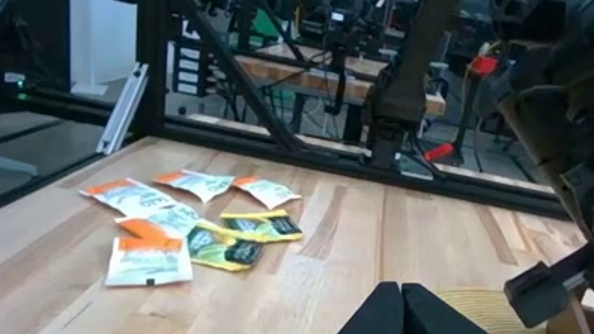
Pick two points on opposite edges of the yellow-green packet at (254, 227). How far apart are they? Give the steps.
Actual span ~ 7.1 cm
Endpoints: (231, 229), (294, 224)
Span in pixels = sqrt((294 - 231)**2 + (229 - 224)**2) = 63 px
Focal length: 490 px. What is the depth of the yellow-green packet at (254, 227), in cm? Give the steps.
Distance from the camera = focal length * actual span / span in pixels = 490 * 7.1 / 63 = 55.2 cm
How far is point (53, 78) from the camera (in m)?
0.744
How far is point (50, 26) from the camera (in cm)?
225.4
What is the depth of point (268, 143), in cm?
78.0
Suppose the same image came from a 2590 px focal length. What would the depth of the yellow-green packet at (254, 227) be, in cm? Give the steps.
Distance from the camera = focal length * actual span / span in pixels = 2590 * 7.1 / 63 = 291.9 cm
